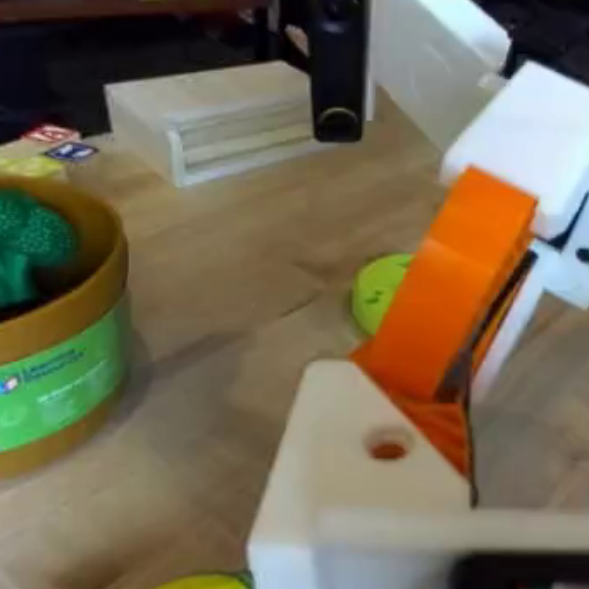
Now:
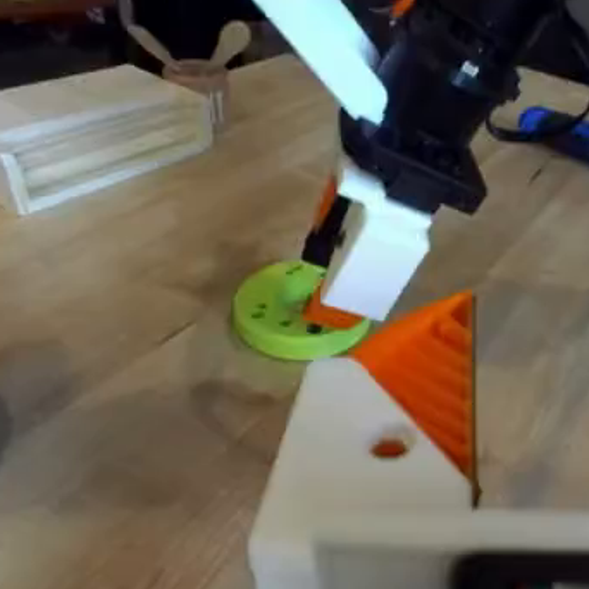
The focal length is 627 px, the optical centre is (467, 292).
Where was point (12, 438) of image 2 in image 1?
[154, 380]
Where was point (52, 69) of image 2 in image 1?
[203, 63]
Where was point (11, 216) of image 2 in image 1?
[169, 186]
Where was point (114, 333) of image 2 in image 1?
[245, 300]
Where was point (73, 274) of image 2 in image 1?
[215, 244]
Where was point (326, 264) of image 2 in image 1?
hidden
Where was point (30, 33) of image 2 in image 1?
[188, 29]
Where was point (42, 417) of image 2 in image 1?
[179, 366]
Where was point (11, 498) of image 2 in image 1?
[148, 432]
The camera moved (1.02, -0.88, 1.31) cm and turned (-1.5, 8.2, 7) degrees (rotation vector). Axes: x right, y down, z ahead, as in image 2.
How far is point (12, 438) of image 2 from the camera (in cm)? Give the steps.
Same point in image 1: (154, 380)
Lens distortion: small
With the camera's turn undone = (154, 380) rotated by (1.5, -8.2, -7) degrees = (48, 417)
Disparity in x = 48 - 12 = 36 px
Pixels from centre = 48 - 467 = -419 px
Depth = (focal length × move right - pixels from centre × move ahead) / disparity = (627 × 1.02 - (-419) × 1.31) / 36 = (639.54 - (-548.89)) / 36 = 1188.43 / 36 = 33.0 cm
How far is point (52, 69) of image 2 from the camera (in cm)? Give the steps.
Same point in image 1: (203, 63)
Lens distortion: small
With the camera's turn undone = (203, 63) rotated by (1.5, -8.2, -7) degrees = (56, 68)
Disparity in x = 56 - 52 = 4 px, too small to triangulate
Depth by eye ≈ 287.1 cm
